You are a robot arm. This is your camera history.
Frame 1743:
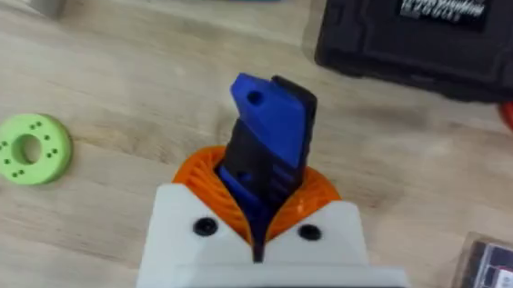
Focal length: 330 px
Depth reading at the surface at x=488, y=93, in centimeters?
Around 37.6 centimeters
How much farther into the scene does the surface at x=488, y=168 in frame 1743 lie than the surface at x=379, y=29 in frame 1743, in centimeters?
Around 6.7 centimeters
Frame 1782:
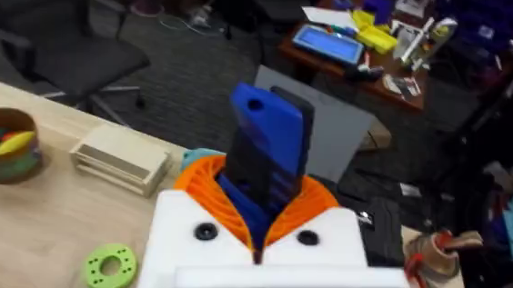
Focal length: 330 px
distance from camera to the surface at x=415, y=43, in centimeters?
Around 158.7 centimeters
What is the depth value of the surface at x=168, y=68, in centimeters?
Around 254.5 centimeters
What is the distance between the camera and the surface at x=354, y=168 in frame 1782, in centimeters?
Around 229.3 centimeters
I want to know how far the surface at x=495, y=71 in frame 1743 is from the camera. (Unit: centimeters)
Around 36.4 centimeters
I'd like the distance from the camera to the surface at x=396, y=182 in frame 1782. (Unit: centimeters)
Around 229.8 centimeters
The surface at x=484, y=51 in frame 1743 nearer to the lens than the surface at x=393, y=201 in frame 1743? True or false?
True
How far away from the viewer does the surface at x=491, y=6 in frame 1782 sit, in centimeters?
Around 343.1 centimeters
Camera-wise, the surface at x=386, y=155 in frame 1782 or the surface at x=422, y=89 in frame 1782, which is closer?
The surface at x=422, y=89 in frame 1782
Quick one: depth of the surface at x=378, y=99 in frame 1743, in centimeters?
Around 42.5 centimeters
